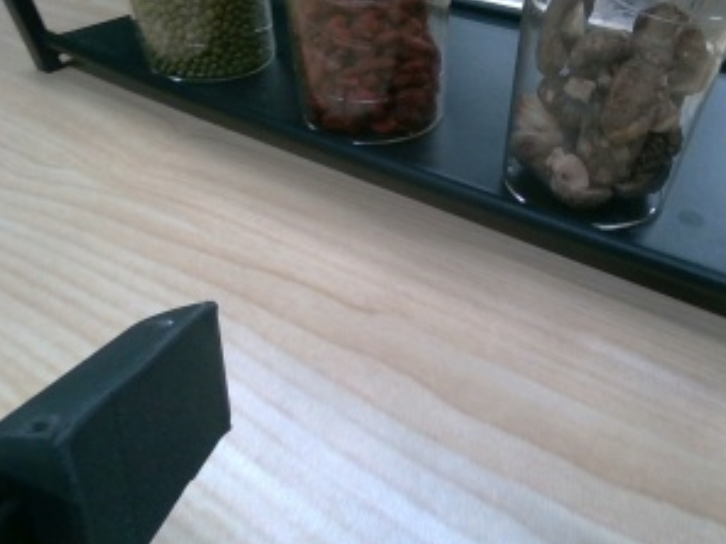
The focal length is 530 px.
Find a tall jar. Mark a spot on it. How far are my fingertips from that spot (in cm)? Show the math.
Where the fingertips would meet: pixel (479, 324), depth: about 11.2 cm
Tall jar: pixel (621, 47), depth: about 15.8 cm
Forward = object depth - fingertip depth = 15.8 - 11.2 = 4.6 cm
Right of the fingertips: about 4.6 cm
Down from the fingertips: about -7.9 cm
Straight-line distance = sqrt(forward^2 + right^2 + down^2) = sqrt(4.6^2 + 4.6^2 + (-7.9)^2) = 10.2 cm
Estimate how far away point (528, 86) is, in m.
0.18
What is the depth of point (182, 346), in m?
0.08
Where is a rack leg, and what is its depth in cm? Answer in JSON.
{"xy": [47, 57], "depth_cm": 27.9}
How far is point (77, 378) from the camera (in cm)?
6.5
